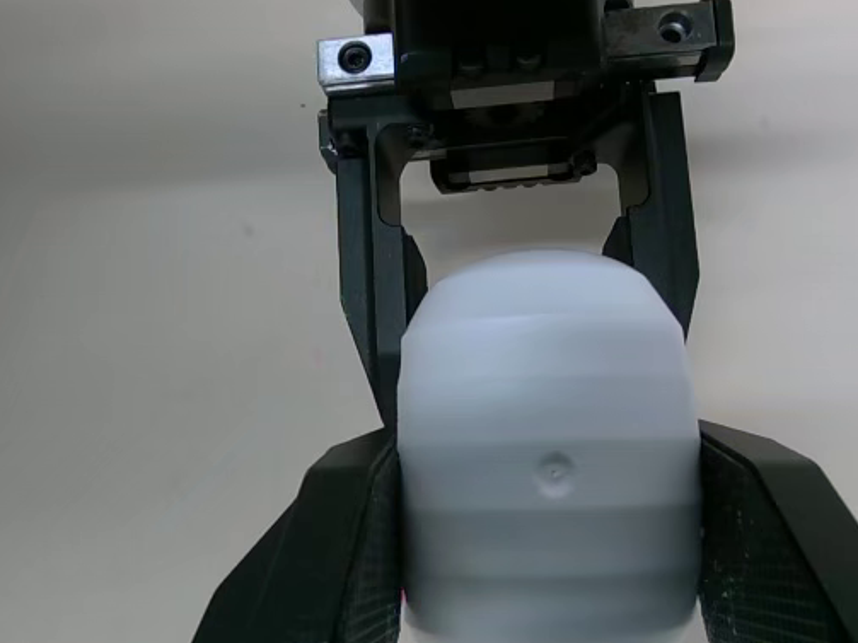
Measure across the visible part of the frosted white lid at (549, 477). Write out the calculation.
Actual size ~ 3.9 cm
Edges: (403, 477), (698, 477)
Size in pixels = 698 - 403 = 295 px
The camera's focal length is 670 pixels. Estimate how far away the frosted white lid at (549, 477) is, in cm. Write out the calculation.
Distance from the camera = focal length * actual size / size in pixels = 670 * 3.9 / 295 = 8.9 cm
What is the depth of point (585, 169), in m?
0.16
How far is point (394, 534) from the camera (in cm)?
8.5
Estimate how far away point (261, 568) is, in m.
0.07
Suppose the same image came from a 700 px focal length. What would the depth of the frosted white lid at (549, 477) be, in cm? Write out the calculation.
Distance from the camera = focal length * actual size / size in pixels = 700 * 3.9 / 295 = 9.3 cm
